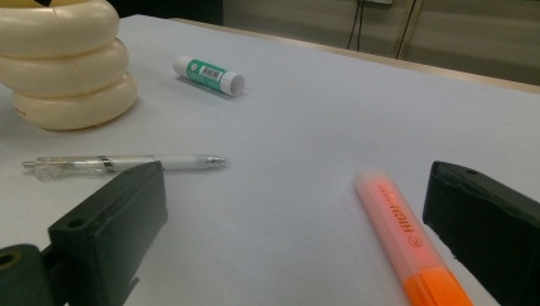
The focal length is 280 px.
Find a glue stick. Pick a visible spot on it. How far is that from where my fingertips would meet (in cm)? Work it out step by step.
Where the fingertips would meet: pixel (291, 168), depth ≈ 11.2 cm
Glue stick: pixel (198, 70), depth ≈ 31.5 cm
Forward = object depth - fingertip depth = 31.5 - 11.2 = 20.3 cm
Right of the fingertips ≈ -9.1 cm
Down from the fingertips ≈ -9.9 cm
Total distance = sqrt(forward^2 + right^2 + down^2) = sqrt(20.3^2 + (-9.1)^2 + (-9.9)^2) = 24.3 cm
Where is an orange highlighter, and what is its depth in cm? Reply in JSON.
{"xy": [432, 287], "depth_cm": 12.7}
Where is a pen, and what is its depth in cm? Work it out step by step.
Pixel: (50, 168)
Edges: (27, 169), (227, 162)
Span in pixels = sqrt((227 - 27)^2 + (169 - 162)^2) = 200 px
True span ≈ 14.7 cm
Distance from the camera = focal length * true span / span in pixels = 280 * 14.7 / 200 = 20.6 cm
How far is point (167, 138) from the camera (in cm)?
24.2
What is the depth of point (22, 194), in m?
0.186
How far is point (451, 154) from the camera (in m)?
0.233
